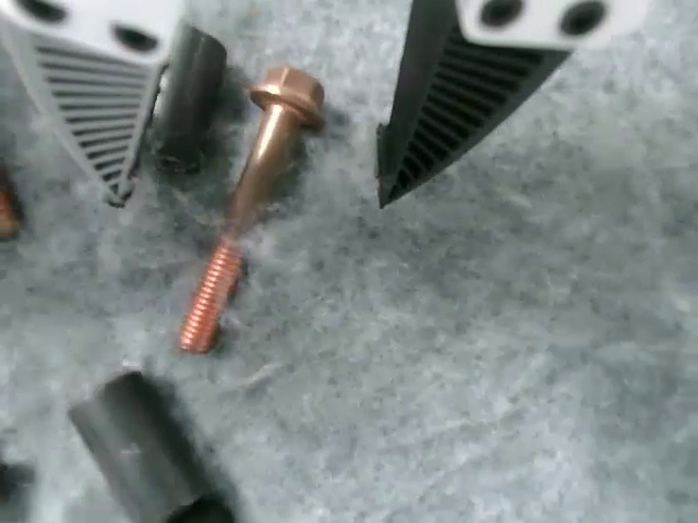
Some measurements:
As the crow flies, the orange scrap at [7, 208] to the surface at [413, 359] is eleven centimetres.
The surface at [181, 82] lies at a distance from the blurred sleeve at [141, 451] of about nine centimetres.
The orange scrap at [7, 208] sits twelve centimetres from the camera.
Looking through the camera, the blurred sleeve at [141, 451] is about eleven centimetres away.
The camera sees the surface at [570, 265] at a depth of thirteen centimetres.
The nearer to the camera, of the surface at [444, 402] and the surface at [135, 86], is the surface at [135, 86].
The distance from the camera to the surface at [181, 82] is twelve centimetres.
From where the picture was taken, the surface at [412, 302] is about twelve centimetres away.
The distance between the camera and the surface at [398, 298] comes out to thirteen centimetres.
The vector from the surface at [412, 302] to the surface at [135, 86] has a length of eight centimetres.
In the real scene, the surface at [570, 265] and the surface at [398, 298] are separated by four centimetres, point to point.
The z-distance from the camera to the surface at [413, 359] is twelve centimetres.
